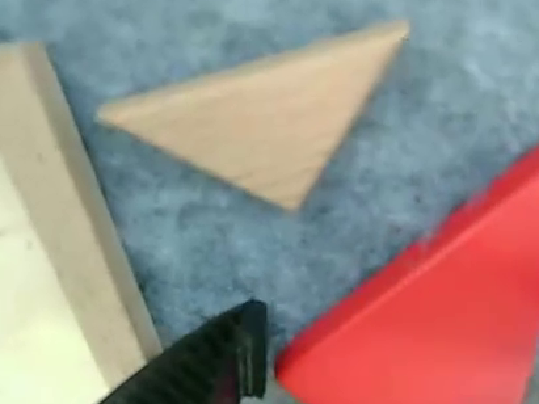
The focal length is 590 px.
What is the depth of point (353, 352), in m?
0.11
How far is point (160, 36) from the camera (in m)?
0.09
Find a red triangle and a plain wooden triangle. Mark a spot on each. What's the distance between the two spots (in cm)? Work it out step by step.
Red triangle: pixel (458, 314), depth ≈ 10.4 cm
Plain wooden triangle: pixel (262, 117), depth ≈ 8.8 cm
Offset in the image plane ≈ 4.6 cm
Depth offset = 10.4 - 8.8 = 1.6 cm
Distance = √(offset in the image plane² + depth offset²) = √(4.6² + 1.6²) = 4.9 cm
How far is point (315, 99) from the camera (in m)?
0.09
